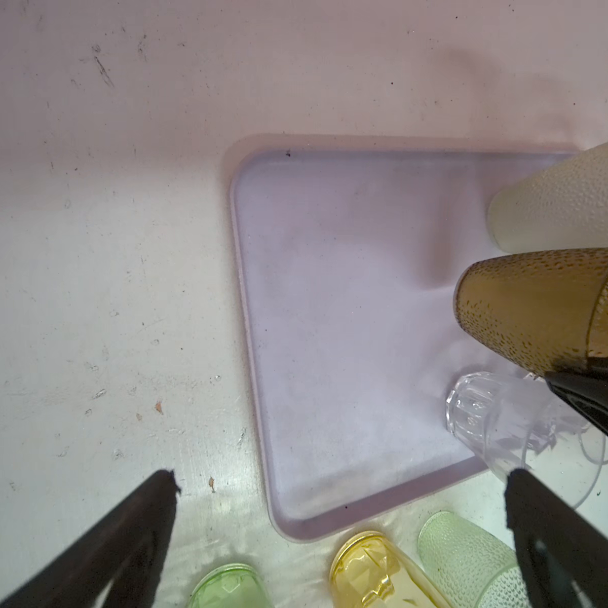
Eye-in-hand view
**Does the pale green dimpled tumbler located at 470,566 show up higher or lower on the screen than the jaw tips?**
lower

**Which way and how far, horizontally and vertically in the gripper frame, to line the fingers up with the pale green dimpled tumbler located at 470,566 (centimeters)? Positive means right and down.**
(10.2, 20.2)

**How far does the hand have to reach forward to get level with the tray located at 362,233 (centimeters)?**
19.7

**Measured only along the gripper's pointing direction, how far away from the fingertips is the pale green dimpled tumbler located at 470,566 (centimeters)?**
8.4

